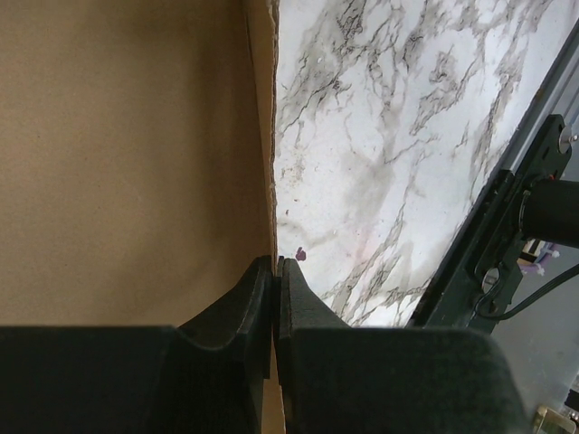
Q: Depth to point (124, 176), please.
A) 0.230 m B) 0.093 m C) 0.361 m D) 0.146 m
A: D
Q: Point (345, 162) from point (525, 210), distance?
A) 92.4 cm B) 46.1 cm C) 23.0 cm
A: C
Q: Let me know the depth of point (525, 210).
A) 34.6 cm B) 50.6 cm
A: A
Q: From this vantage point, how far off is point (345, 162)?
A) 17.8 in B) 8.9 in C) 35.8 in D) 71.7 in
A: B
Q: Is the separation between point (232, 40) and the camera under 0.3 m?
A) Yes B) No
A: A
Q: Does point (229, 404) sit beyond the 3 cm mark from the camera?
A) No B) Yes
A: B
